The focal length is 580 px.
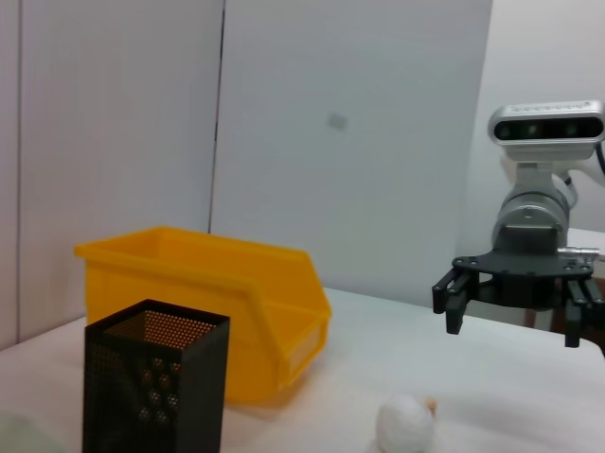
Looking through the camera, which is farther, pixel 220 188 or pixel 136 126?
pixel 220 188

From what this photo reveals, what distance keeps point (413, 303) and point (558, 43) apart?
1.881 metres

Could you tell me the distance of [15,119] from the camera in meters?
0.566

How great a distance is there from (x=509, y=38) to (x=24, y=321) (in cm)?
228.9

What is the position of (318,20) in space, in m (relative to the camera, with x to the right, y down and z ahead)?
(0.024, -0.314, 0.883)

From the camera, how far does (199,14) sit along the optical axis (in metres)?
0.854

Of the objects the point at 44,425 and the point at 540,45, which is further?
the point at 540,45

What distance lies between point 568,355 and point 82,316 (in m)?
0.599

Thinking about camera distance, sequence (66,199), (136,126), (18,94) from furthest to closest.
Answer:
(136,126) > (66,199) > (18,94)

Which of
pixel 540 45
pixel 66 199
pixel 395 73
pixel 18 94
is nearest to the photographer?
pixel 18 94

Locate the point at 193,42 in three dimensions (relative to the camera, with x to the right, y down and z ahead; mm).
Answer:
(-160, -271, 850)

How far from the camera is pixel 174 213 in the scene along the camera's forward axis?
2.850ft

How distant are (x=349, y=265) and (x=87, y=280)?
1.543ft

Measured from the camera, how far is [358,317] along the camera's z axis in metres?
0.791

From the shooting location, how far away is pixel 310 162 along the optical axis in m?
0.919

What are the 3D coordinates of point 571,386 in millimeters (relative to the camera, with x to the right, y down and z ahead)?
(292, 174, 635)

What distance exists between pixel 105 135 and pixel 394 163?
1.376 ft

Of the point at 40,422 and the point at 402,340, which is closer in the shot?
the point at 40,422

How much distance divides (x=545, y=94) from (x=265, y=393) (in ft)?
7.409

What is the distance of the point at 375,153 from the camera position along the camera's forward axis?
887 mm

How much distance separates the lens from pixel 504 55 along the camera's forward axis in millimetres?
2410

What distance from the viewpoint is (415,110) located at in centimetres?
86.0

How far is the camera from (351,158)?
899mm
